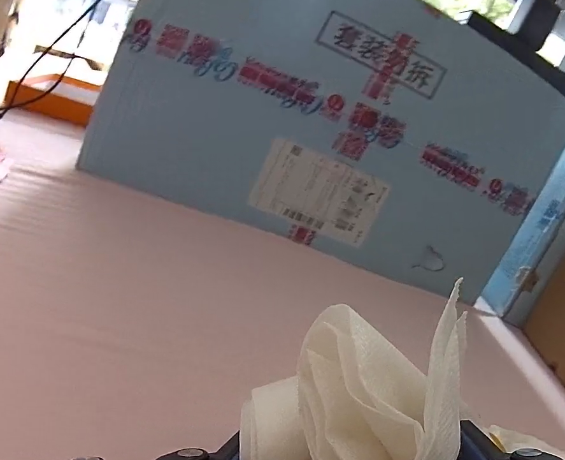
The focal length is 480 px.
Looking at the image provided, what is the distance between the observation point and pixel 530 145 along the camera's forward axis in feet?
1.531

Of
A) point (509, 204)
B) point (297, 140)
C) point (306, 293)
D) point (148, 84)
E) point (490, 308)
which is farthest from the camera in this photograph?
point (490, 308)

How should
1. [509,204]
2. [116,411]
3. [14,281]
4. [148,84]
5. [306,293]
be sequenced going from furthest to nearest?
[509,204]
[148,84]
[306,293]
[14,281]
[116,411]

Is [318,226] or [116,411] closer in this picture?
[116,411]

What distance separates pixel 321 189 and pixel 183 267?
18.3 centimetres

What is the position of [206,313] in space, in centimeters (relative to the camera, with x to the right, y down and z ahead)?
(-4.8, 5.1, 29.2)

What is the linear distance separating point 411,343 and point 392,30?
0.292m

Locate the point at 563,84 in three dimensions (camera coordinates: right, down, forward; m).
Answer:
(0.309, -0.182, 0.461)

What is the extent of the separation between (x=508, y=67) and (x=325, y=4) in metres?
0.197

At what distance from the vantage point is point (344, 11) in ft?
1.353

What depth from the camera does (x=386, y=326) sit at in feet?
1.246

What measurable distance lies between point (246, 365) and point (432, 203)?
1.004 feet

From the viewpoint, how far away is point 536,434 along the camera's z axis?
0.304 meters

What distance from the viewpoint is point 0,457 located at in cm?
13.8

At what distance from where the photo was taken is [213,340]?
26.7 cm

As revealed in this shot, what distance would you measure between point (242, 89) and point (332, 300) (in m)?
0.210

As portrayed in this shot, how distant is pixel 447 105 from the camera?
45.0cm

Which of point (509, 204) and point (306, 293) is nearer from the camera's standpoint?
point (306, 293)

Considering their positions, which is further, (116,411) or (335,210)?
(335,210)

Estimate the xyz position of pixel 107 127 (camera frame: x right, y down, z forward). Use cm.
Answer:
(-16.6, -10.1, 42.3)

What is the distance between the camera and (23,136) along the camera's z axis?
18.25 inches

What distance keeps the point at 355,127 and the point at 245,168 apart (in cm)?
11.2

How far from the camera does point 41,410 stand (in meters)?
0.168
